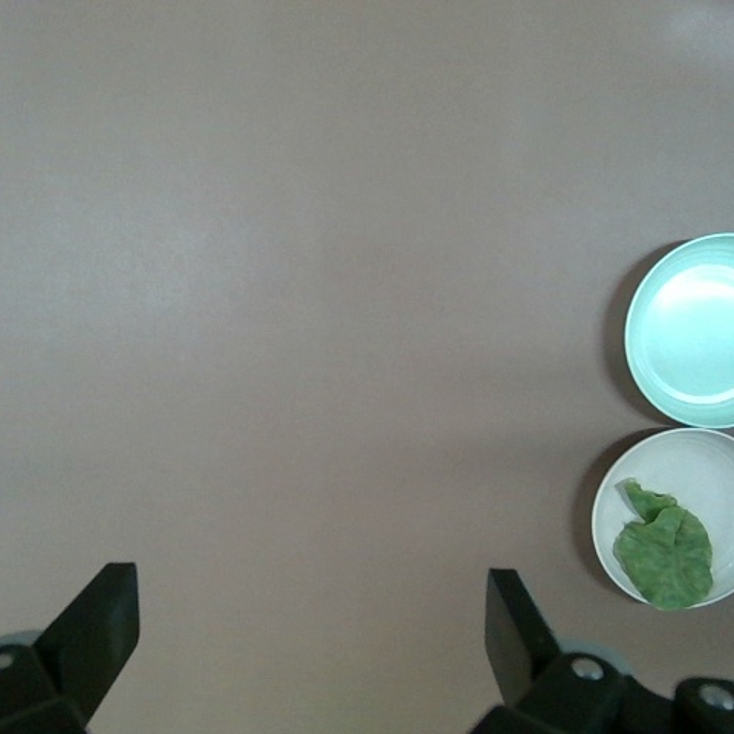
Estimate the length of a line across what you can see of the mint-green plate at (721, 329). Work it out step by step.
True size ≈ 19.7 cm
Edges: (722, 234), (722, 427)
Apparent size = 427 - 234 = 193 px
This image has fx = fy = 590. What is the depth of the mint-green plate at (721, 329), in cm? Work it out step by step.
Distance = focal length × true size / apparent size = 590 × 19.7 / 193 = 60.2 cm
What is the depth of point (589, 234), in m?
0.610
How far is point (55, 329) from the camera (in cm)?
62.0
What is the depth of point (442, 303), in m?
0.618
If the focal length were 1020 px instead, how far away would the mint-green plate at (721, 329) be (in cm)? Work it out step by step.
Distance = focal length × true size / apparent size = 1020 × 19.7 / 193 = 104.1 cm
